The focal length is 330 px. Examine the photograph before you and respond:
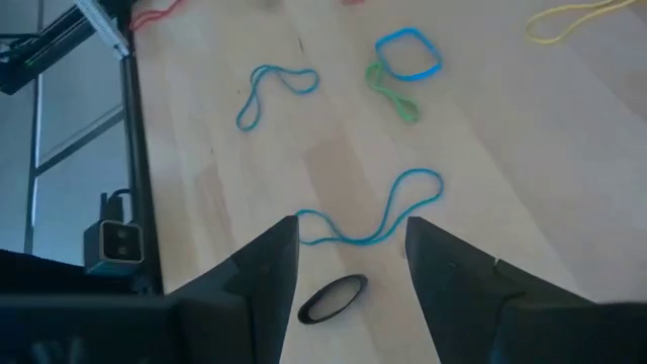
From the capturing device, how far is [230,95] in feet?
1.250

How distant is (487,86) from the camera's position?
27.0 cm

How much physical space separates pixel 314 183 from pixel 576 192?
19.8cm

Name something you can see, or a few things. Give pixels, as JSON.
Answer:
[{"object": "black band", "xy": [334, 301]}, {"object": "blue band", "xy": [371, 241]}]

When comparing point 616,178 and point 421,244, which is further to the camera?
point 616,178

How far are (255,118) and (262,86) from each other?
40 mm

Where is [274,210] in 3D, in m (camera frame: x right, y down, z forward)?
(-0.045, 0.029, 0.311)

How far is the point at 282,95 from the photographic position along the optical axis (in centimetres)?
35.1

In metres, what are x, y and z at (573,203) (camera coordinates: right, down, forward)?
(0.172, 0.016, 0.222)

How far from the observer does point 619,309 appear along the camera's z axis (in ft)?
0.127

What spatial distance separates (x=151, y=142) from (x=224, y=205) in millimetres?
157

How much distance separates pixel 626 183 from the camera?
21.5 cm

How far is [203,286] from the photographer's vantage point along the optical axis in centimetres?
6.2

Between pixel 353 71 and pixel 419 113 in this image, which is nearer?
pixel 419 113

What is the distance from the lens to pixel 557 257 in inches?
8.51

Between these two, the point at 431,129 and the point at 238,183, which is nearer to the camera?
the point at 431,129

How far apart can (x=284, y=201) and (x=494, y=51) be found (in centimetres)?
22.6

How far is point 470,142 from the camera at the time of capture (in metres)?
0.261
